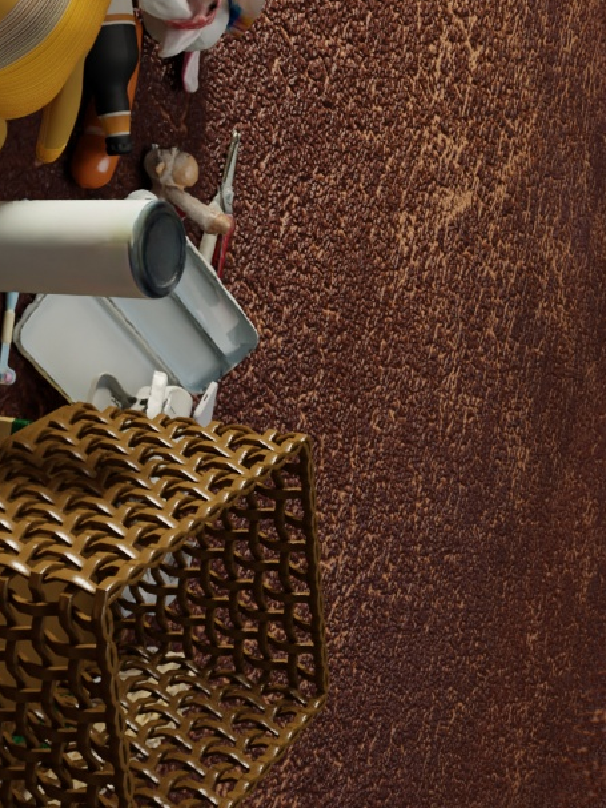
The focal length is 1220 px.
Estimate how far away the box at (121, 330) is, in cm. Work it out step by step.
Endpoints: (14, 335), (258, 335)
Actual span ≈ 21.9 cm
Span in pixels = 258 - 14 = 244 px
Distance from the camera = focal length × actual span / span in pixels = 1220 × 21.9 / 244 = 109.5 cm
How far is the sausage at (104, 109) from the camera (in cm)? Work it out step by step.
Endpoints: (120, 8), (92, 189)
Actual span ≈ 16.2 cm
Span in pixels = √((120 - 92)² + (189 - 8)²) = 183 px
Distance from the camera = focal length × actual span / span in pixels = 1220 × 16.2 / 183 = 108.0 cm
